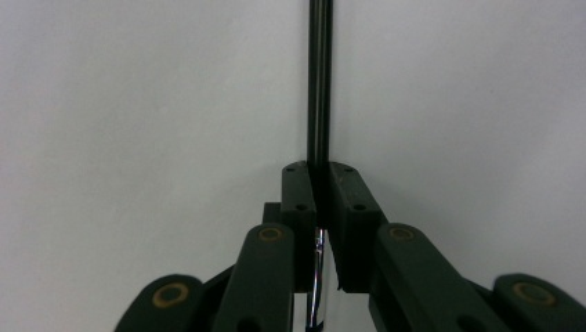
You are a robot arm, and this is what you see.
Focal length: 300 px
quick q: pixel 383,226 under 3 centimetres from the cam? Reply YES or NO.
NO.

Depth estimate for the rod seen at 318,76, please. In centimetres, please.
9.3 centimetres.

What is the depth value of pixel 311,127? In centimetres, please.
9.7 centimetres.

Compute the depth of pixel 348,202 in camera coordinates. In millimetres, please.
76 millimetres.

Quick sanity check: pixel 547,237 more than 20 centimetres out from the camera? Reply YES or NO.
NO.

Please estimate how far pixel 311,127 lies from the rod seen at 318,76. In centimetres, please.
1.6 centimetres.

